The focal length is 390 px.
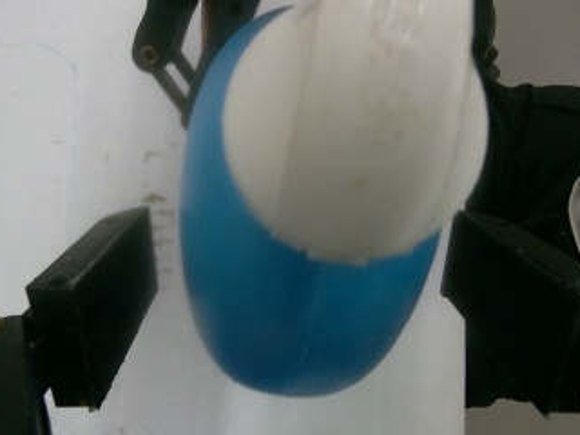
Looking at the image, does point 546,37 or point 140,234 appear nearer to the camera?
point 140,234

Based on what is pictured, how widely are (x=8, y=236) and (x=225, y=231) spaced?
0.265 metres

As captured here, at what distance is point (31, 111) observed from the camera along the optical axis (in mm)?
282

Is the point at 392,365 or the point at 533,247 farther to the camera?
the point at 392,365

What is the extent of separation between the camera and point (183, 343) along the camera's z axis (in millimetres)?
283

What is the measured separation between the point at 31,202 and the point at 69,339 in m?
0.263

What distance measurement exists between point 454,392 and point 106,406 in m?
0.258

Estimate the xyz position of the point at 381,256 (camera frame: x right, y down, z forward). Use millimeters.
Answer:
(22, 9, 96)

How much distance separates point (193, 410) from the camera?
28.1 cm

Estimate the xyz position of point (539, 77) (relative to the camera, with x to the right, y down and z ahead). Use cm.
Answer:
(66.6, -37.7, 110.0)

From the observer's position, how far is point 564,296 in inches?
2.76

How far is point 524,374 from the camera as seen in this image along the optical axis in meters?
0.079

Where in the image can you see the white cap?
(357,127)

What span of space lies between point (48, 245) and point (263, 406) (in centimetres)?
19.8

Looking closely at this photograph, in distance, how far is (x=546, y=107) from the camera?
1.423ft

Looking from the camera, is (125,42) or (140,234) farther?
(125,42)

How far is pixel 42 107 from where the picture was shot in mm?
283

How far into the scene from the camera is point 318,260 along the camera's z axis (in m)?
0.093
